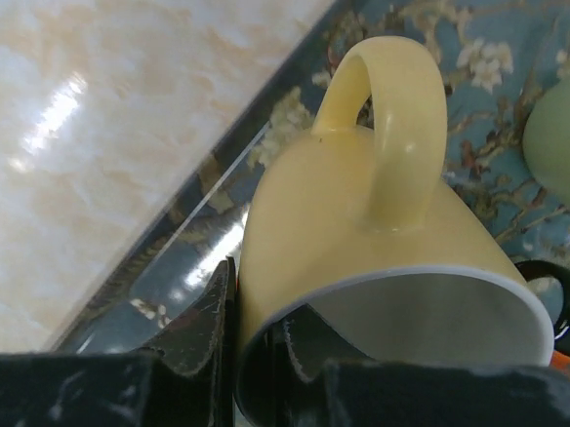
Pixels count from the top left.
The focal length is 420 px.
> Range to the mug @ [361, 219]? Roughly is fine.
98 mm
> Compute the depth of the blue patterned tray @ [478, 95] in camera coordinates. Roughly is fine.
214 mm
> If you measured straight from the mug @ [361, 219] to the blue patterned tray @ [478, 95] with a ruler, what would you get? Roughly is fine.
153 mm
> Pixel [504, 177] and pixel [178, 78]: distance? Roughly is fine.
178 mm
> Quick one: depth of pixel [132, 226]? Roughly is fine.
239 mm
> Distance of pixel [192, 111] relative to pixel [16, 277]? Roughly is fine.
149 mm
